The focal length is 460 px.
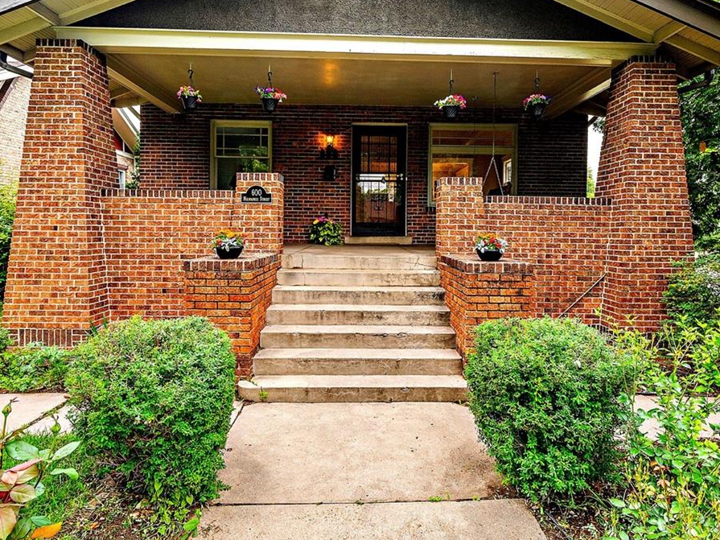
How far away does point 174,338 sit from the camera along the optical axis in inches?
112

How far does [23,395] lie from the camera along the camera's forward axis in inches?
173

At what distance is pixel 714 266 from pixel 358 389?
13.8 feet

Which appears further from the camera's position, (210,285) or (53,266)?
(53,266)

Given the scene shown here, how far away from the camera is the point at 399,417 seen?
3.73 m

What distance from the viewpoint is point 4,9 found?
4628 millimetres

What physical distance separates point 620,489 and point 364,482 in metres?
1.48

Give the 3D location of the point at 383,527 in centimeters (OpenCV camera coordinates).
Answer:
(13, 132, 246)

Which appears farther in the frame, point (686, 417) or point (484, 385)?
point (484, 385)

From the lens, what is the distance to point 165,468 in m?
2.55

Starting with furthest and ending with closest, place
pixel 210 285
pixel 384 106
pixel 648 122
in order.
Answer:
1. pixel 384 106
2. pixel 648 122
3. pixel 210 285

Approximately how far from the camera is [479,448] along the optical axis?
3211 mm

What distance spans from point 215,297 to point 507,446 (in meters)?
2.73

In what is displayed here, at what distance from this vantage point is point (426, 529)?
243 centimetres

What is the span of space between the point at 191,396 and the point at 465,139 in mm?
7202

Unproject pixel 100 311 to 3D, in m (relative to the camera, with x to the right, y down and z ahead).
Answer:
(-2.98, 0.44, 5.54)

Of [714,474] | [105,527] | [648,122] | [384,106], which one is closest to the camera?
[714,474]

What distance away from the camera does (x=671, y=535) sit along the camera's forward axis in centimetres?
174

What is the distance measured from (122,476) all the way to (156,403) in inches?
22.1

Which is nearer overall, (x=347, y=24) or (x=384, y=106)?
(x=347, y=24)

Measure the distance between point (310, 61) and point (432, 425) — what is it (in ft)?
16.2

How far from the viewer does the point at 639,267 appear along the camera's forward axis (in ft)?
17.1

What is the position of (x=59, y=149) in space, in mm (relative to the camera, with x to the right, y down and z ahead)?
(-3299, -1367, 5187)
